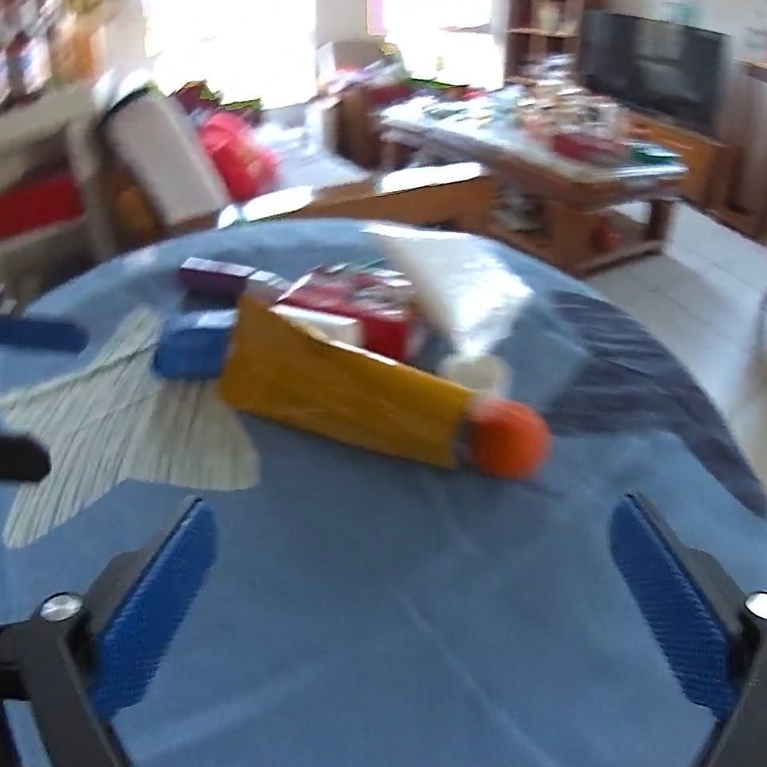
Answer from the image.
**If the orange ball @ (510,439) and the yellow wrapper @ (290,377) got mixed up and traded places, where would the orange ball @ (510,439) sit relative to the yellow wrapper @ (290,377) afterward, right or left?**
left

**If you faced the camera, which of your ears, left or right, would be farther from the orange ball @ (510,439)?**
right

